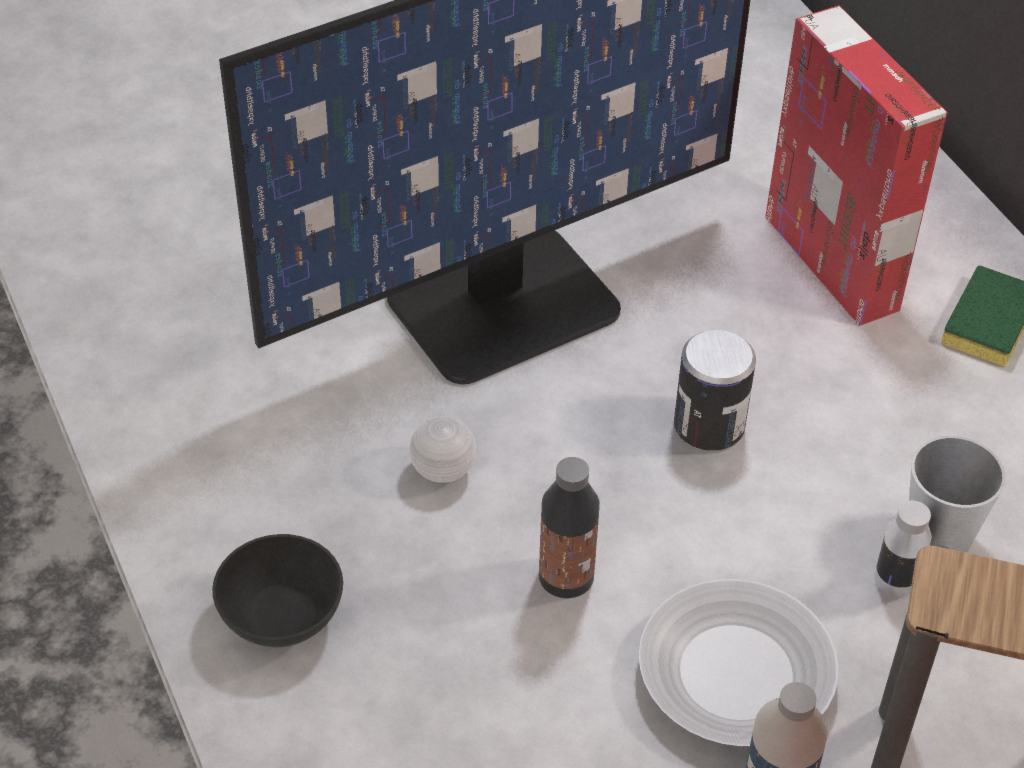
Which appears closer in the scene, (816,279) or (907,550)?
(907,550)

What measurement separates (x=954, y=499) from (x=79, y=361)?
36.20 inches

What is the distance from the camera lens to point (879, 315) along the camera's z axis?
6.698 feet

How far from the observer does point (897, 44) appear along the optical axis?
2301 millimetres

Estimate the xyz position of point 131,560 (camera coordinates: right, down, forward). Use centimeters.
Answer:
(-36.9, 17.1, 181.0)

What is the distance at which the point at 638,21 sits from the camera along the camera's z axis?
73.19 inches

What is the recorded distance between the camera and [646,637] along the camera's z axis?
68.11 inches

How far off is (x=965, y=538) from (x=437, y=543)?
50.9cm

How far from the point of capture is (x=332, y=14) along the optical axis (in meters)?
2.405

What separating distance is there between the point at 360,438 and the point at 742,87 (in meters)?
0.730

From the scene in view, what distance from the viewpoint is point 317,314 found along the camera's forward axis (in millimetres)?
1895

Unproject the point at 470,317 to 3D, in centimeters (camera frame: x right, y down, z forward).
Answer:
(-4.5, -7.2, 202.5)

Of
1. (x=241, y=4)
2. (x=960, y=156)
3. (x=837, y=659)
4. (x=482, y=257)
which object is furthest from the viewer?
(x=241, y=4)

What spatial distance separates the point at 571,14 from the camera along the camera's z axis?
1.803 metres

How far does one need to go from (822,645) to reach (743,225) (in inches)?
23.40

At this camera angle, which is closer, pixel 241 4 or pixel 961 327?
pixel 961 327

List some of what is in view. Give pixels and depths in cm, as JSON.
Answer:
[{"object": "monitor", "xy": [467, 160], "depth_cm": 186.1}, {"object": "box", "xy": [852, 163], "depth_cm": 193.9}]

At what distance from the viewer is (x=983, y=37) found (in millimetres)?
2131
